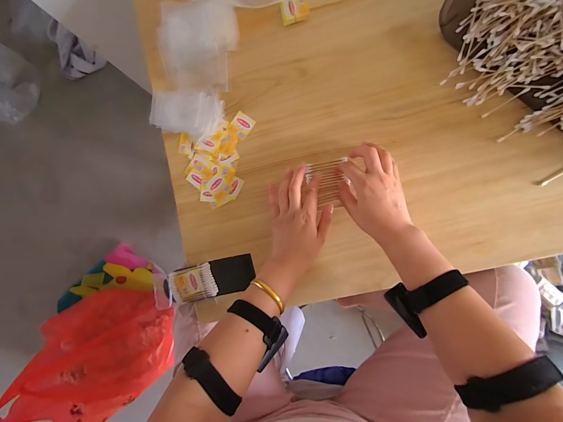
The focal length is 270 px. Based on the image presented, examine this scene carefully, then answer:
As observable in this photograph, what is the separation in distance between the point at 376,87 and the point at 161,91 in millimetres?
391

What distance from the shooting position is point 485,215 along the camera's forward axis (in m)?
0.430

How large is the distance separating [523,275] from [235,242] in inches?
18.95

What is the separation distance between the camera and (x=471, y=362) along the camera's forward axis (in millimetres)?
271

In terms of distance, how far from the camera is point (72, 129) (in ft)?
3.835

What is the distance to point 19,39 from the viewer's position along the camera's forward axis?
1113mm

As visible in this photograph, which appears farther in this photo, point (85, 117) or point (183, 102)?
point (85, 117)

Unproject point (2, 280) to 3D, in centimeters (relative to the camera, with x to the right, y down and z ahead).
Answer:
(-134.3, 33.6, 129.6)

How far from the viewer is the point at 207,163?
492 mm

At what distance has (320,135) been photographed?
0.472 metres

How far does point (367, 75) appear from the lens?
1.517ft

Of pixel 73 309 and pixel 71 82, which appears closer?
pixel 73 309

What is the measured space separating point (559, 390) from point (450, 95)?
40.3 centimetres

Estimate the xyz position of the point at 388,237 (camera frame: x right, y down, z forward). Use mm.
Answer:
(144, 35, 364)

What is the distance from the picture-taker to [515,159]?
425 mm

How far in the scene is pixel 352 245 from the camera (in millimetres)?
456

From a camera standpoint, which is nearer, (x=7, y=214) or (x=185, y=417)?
(x=185, y=417)

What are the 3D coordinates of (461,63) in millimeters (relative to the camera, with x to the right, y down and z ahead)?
(289, -238, 431)

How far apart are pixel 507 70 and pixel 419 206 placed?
0.790 ft

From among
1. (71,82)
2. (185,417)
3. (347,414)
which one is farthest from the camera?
(71,82)

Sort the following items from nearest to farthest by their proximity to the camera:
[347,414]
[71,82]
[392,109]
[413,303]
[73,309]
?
[413,303] → [347,414] → [392,109] → [73,309] → [71,82]

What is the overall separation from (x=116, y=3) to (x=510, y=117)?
3.416 ft

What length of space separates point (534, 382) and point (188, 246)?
0.478 meters
